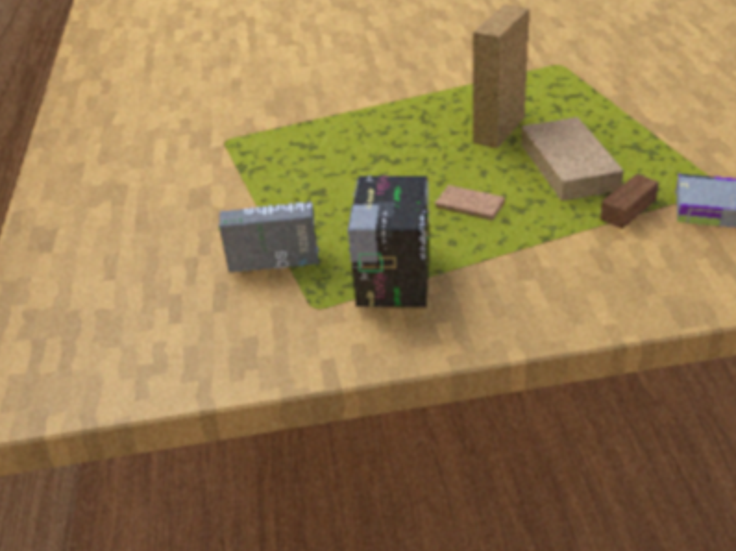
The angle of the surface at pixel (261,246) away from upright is 0°.
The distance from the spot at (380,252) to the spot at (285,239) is 4 inches.
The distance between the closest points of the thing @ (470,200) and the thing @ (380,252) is 2 inches.
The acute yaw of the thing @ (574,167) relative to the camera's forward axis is 9°.
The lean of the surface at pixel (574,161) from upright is 90°.
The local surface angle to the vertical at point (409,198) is 90°.
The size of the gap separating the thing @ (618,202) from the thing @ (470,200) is 3 inches.
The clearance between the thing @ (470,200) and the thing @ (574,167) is 2 inches.
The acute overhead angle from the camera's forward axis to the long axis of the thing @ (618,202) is 47°.
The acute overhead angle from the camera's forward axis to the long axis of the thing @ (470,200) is 60°.
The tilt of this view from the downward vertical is 52°.
